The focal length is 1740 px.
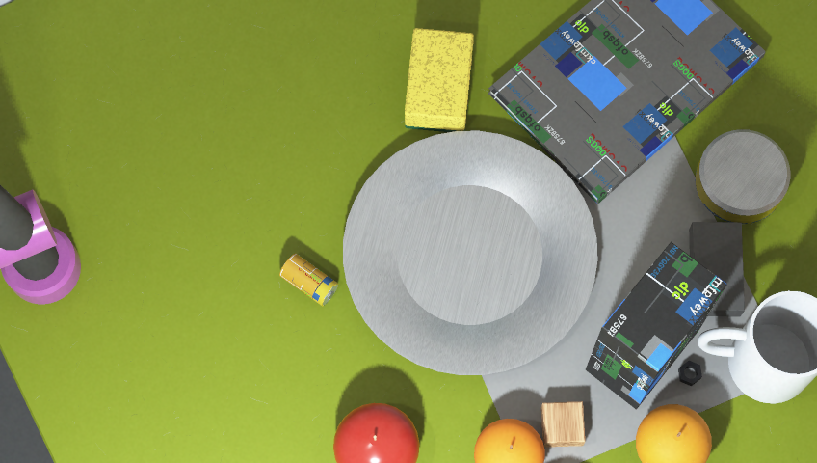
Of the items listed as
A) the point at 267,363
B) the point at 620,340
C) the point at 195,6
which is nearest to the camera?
the point at 620,340

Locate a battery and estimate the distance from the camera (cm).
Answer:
(308, 279), 161.2 cm

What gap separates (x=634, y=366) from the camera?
1.480 meters

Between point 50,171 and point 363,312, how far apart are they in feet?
1.101

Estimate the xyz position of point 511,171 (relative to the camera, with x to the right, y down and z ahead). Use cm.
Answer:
(9.7, -5.7, 165.5)

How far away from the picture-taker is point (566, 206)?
64.64 inches

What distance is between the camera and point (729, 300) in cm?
160.2

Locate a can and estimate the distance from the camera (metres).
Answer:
(742, 177), 1.625 metres

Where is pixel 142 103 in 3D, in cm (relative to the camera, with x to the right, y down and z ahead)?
(-25.9, -12.4, 169.3)

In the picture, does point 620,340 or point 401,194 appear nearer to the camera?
point 620,340

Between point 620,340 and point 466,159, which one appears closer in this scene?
point 620,340

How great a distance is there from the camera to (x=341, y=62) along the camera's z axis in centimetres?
170.3

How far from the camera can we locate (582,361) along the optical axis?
5.287 ft

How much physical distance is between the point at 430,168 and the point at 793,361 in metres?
0.382

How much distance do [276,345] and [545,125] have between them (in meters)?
0.330

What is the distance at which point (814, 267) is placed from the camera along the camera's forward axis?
163.7cm

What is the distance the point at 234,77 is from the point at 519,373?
40.2 centimetres

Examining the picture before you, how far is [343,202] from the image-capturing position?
1661mm

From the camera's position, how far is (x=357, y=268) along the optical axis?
1625mm
